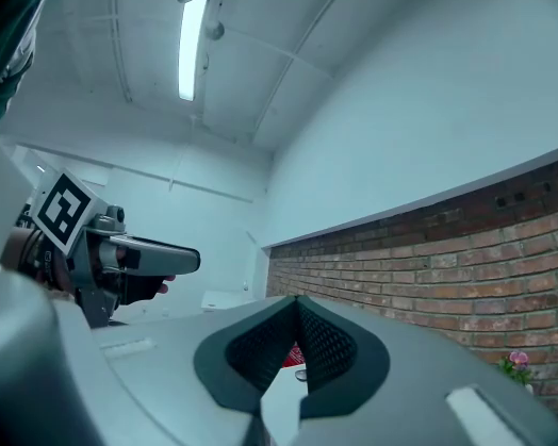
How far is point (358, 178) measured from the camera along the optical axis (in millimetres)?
798

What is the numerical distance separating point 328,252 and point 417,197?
74.6 cm

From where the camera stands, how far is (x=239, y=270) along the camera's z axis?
87.41 inches

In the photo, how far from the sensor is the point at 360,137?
0.83 m

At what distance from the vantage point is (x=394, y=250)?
654mm

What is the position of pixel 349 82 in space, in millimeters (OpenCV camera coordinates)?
(556, -1184, 1003)

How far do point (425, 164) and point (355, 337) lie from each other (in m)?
0.71

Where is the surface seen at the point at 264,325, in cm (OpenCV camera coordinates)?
(-0.9, 5.5, 7.9)

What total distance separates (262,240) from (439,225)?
201.5 cm

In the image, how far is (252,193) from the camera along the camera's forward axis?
2.57m

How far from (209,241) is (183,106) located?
2148mm

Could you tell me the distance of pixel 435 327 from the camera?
0.39 metres

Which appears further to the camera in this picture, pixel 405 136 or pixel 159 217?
pixel 159 217

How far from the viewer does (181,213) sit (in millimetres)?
2131

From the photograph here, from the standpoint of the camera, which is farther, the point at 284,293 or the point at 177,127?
the point at 177,127

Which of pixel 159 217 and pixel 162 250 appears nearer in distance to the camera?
pixel 162 250

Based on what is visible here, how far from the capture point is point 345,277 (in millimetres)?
920
